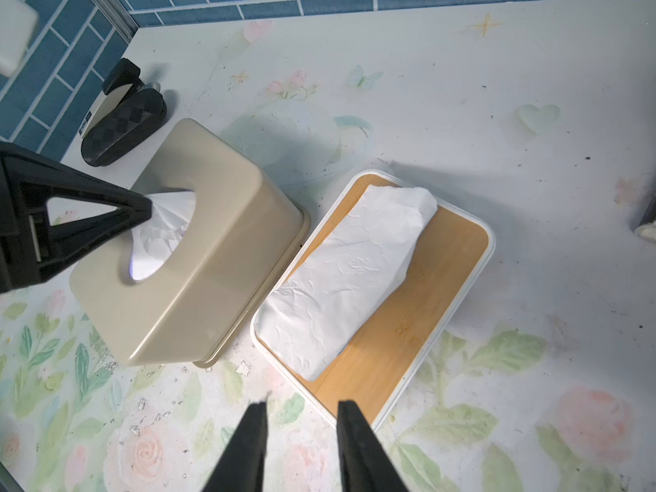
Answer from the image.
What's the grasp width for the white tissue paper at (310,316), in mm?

56 mm.

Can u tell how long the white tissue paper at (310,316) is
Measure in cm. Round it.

14 cm.

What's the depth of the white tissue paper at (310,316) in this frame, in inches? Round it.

7 in.

